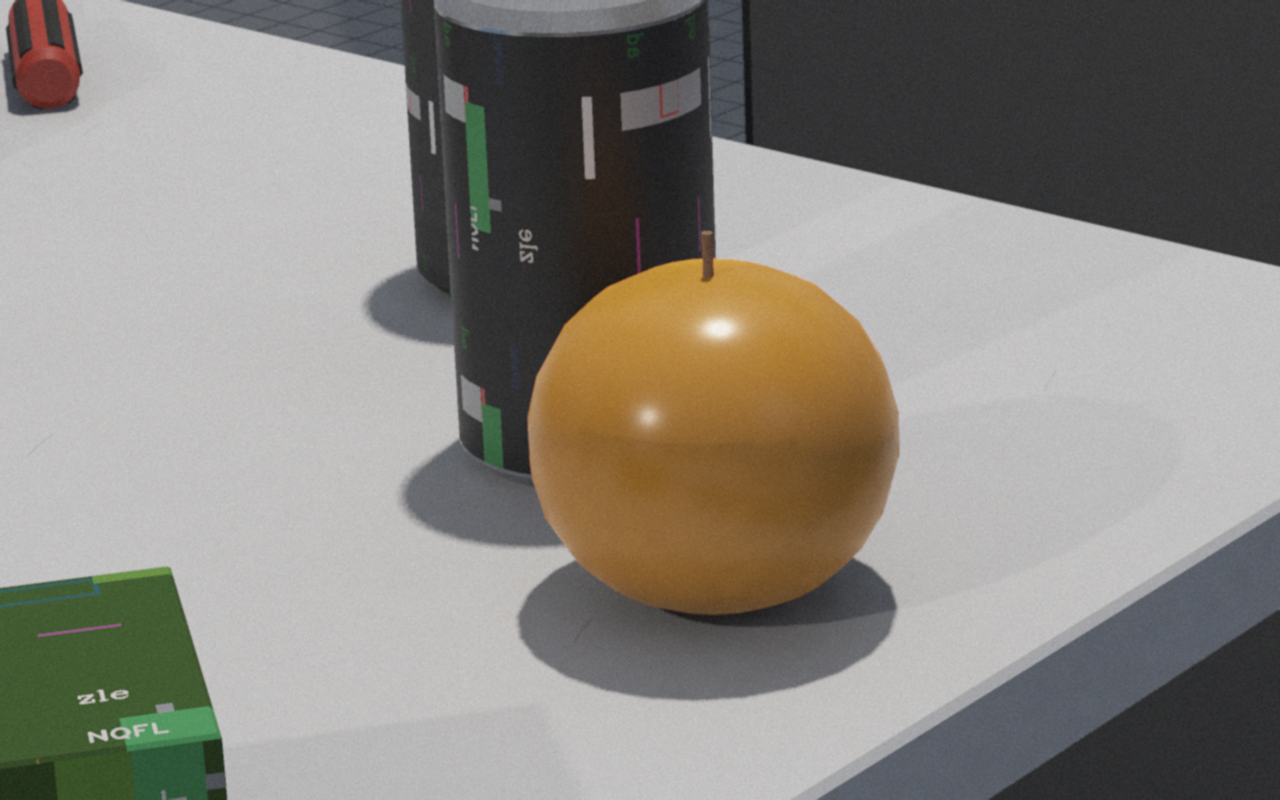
The screwdriver at (43, 52) appears at a camera distance of 123.6cm.
Point (549, 143) has a depth from the camera of 90.8cm.
From the camera, point (437, 169) is more distant than point (492, 587) by 15.5cm.
Point (731, 251) appears at a camera distance of 110.0cm.
From the lens, point (496, 301) is about 93.0cm away.
In camera coordinates, point (1099, 63) has a depth of 229.3cm.
The Euclidean distance from the screwdriver at (43, 52) to point (492, 587) measures 40.7cm.
The distance separating point (152, 29) and point (496, 301) is roughly 43.2cm.
